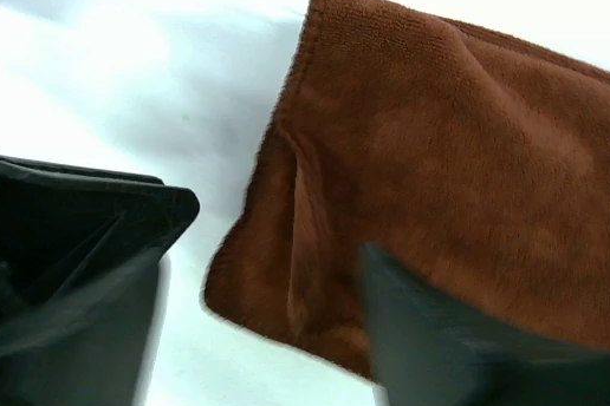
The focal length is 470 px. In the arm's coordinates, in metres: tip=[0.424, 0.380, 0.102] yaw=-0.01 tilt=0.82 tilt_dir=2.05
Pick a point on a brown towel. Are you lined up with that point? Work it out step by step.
Brown towel: pixel (465, 157)
Going straight down, the gripper lands at: (307, 229)
Offset right in the image ≈ 0.055 m
Offset up in the image ≈ 0.029 m
Image right, in the arm's axes = (cos(yaw), sin(yaw)) = (cos(-0.01), sin(-0.01)) = (1.000, -0.010)
Image up, in the arm's axes = (-sin(yaw), cos(yaw)) = (0.010, 1.000)
Move = offset right × image right + offset up × image up = 0.055 × (1.000, -0.010) + 0.029 × (0.010, 1.000) = (0.055, 0.028) m
Target = tip + move = (0.424, 0.380) + (0.055, 0.028) = (0.479, 0.408) m
Length of the move = √(0.055² + 0.028²) = 0.062 m
Lined up (within 0.02 m)? 0.062 ≥ 0.02, so no
